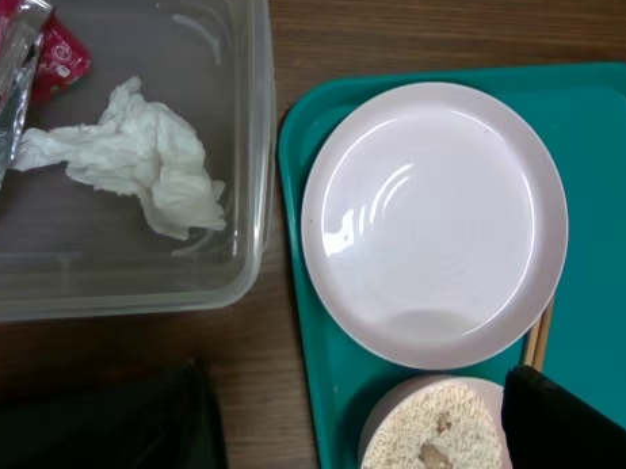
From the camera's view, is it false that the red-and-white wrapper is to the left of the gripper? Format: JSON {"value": "no"}
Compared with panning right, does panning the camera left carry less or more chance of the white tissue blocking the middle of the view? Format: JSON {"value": "more"}
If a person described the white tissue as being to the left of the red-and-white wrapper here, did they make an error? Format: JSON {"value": "yes"}
